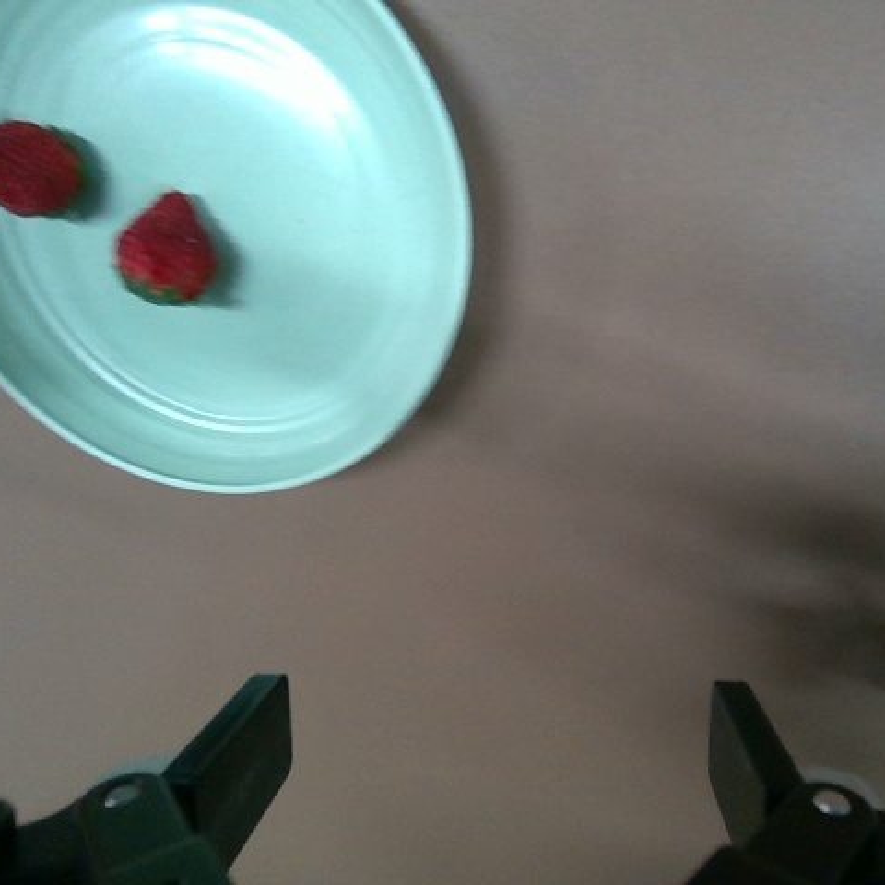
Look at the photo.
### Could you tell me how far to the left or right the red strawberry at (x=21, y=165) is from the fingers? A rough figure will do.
Left 16 cm.

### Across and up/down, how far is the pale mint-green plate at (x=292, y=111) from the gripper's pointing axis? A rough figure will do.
Left 8 cm; up 17 cm.

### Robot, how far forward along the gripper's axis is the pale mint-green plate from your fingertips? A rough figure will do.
9 cm.

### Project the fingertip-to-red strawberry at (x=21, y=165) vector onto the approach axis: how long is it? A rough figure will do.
8 cm.

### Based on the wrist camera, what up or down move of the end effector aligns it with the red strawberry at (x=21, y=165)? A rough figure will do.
Up 15 cm.

